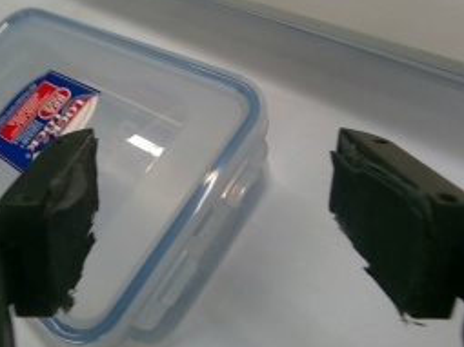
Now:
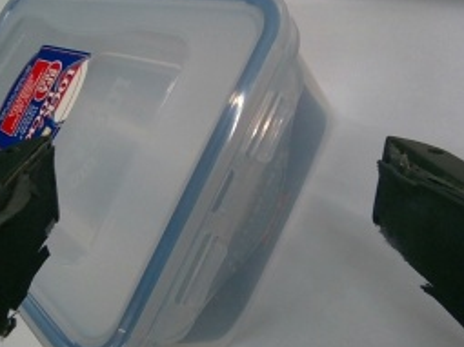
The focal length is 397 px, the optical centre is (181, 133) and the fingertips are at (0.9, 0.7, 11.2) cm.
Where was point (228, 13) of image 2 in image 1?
[222, 94]
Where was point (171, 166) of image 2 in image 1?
[166, 198]
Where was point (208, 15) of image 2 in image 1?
[206, 91]
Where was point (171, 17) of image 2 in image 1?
[176, 83]
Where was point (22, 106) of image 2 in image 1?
[25, 119]
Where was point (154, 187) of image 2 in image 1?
[150, 211]
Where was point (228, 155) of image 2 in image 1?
[211, 197]
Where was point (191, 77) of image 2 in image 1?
[189, 135]
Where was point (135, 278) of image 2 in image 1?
[128, 277]
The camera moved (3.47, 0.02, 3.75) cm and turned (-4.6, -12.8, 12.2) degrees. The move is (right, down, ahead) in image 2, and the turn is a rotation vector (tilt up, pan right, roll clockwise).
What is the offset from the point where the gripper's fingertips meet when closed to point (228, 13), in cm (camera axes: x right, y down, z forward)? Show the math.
Match in image 1: (222, 94)
Lens distortion: small
Without the rotation = (222, 94) rotated by (4.6, 12.8, -12.2) degrees = (302, 41)
Parallax in x = 302 − 228 = 74 px
Pixels from centre = 302 − 181 = 121 px
Depth = (focal length × move right − pixels from centre × move ahead) / parallax = (397 × 3.47 − 121 × 3.75) / 74 = (1377.59 − 453.75) / 74 = 923.84 / 74 = 12.5 cm
Right of the camera = (x − centre x) × depth / focal length = (228 − 181) × 12.5 / 397 = 1.5 cm
Down from the camera = (y − centre y) × depth / focal length = (13 − 133) × 12.5 / 397 = -3.8 cm
Offset = (right, down, depth) − fingertips = (1.5, -3.8, 12.5) − (0.9, 0.7, 11.2) = (0.6, -4.5, 1.3) cm
Is that point where the fingertips would close? no
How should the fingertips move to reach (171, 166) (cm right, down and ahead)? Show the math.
Match in image 1: (166, 198)
Lens distortion: small
Without the rotation = (166, 198) rotated by (4.6, 12.8, -12.2) degrees = (266, 159)
Parallax in x = 266 − 171 = 95 px
Pixels from centre = 266 − 181 = 85 px
Depth = (focal length × move right − pixels from centre × move ahead) / parallax = (397 × 3.47 − 85 × 3.75) / 95 = (1377.59 − 318.75) / 95 = 1058.84 / 95 = 11.1 cm
Right of the camera = (x − centre x) × depth / focal length = (171 − 181) × 11.1 / 397 = -0.3 cm
Down from the camera = (y − centre y) × depth / focal length = (166 − 133) × 11.1 / 397 = 0.9 cm
Offset = (right, down, depth) − fingertips = (-0.3, 0.9, 11.1) − (0.9, 0.7, 11.2) = (-1.2, 0.2, -0.1) cm
Is that point where the fingertips would close? yes
